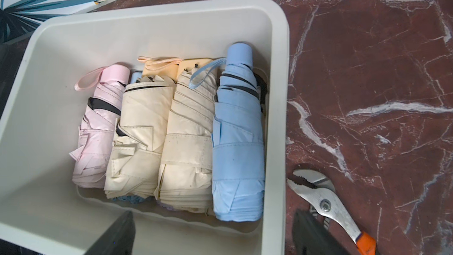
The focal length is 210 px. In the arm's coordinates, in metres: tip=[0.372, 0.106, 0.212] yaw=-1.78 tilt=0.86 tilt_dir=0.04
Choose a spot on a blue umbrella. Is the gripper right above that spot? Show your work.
Blue umbrella: pixel (237, 136)
Spot straight below the gripper: (243, 206)
Error right in the picture ≈ -0.003 m
Error up in the picture ≈ 0.053 m
Picture right, in the arm's axes = (cos(yaw), sin(yaw)) = (cos(-1.78), sin(-1.78)) = (-0.208, -0.978)
Picture up, in the arm's axes = (-sin(yaw), cos(yaw)) = (0.978, -0.208)
Move = error right × picture right + error up × picture up = -0.003 × (-0.208, -0.978) + 0.053 × (0.978, -0.208) = (0.052, -0.008) m
Target = tip + move = (0.372, 0.106) + (0.052, -0.008) = (0.424, 0.098) m
Distance to move = √(0.052² + (-0.008)²) = 0.053 m
Lined up (within 0.02 m)? 0.053 ≥ 0.02, so no
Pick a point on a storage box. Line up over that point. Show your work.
Storage box: pixel (191, 253)
Spot straight below the gripper: (243, 206)
Error right in the picture ≈ -0.046 m
Error up in the picture ≈ -0.034 m
Picture right, in the arm's axes = (cos(yaw), sin(yaw)) = (cos(-1.78), sin(-1.78)) = (-0.208, -0.978)
Picture up, in the arm's axes = (-sin(yaw), cos(yaw)) = (0.978, -0.208)
Move = error right × picture right + error up × picture up = -0.046 × (-0.208, -0.978) + (-0.034) × (0.978, -0.208) = (-0.024, 0.052) m
Target = tip + move = (0.372, 0.106) + (-0.024, 0.052) = (0.348, 0.158) m
Distance to move = √((-0.024)² + 0.052²) = 0.057 m
Lined up already (within 0.02 m)? 0.057 ≥ 0.02, so no
